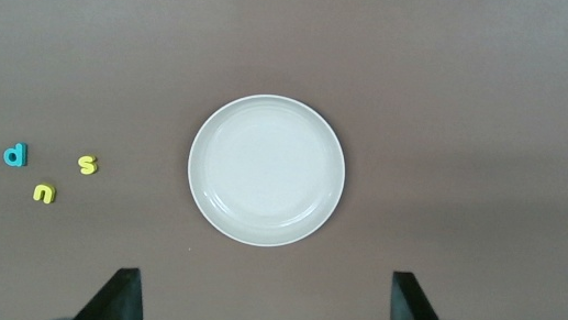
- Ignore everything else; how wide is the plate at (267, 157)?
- 19.8 centimeters
